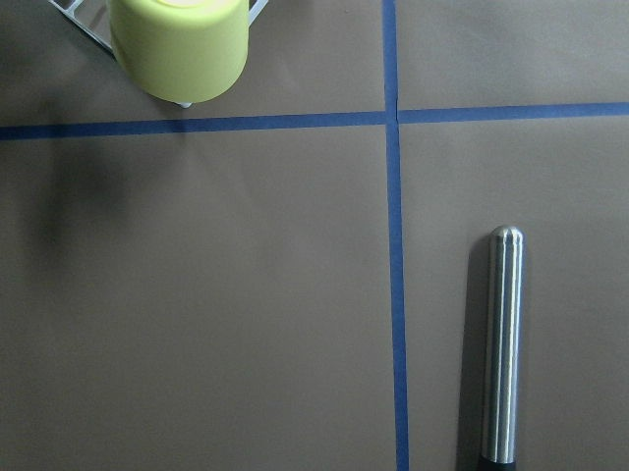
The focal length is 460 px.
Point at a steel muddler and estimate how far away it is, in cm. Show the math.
Position in the image: (503, 343)
Endpoints: (486, 348), (519, 350)
Apparent span = sqrt((519 - 486)^2 + (350 - 348)^2) = 33 px
True span: about 2.3 cm
Depth = focal length * true span / apparent span = 460 * 2.3 / 33 = 32.1 cm
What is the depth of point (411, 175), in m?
0.343
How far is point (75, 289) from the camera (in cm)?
34.7
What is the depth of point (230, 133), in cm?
34.0
